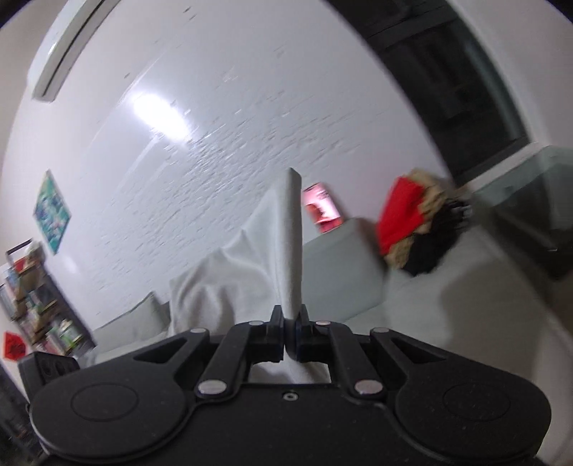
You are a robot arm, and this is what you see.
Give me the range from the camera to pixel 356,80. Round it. 29 inches
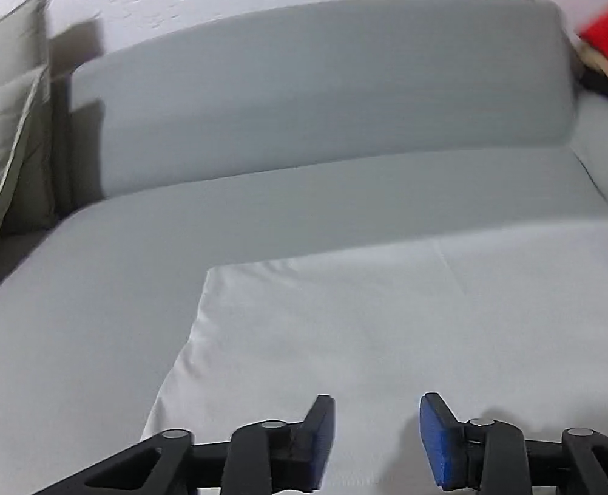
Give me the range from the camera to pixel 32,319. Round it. 15 inches
